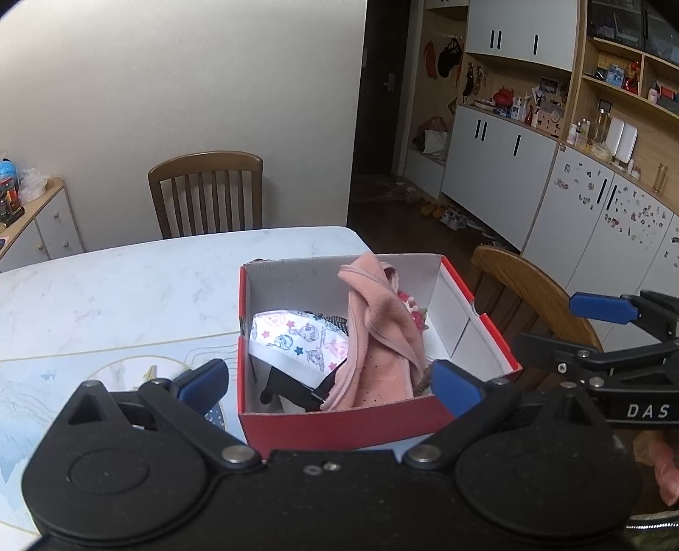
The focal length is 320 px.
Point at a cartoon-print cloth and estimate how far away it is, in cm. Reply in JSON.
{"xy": [297, 335], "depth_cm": 31.7}
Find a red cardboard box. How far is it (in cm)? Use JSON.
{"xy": [340, 428], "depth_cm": 25.0}
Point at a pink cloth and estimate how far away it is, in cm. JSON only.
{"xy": [382, 339], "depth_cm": 32.9}
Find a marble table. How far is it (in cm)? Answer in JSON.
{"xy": [127, 288], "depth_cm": 48.3}
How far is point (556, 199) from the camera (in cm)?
144.3
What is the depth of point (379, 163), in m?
2.978
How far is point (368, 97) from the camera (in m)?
2.486
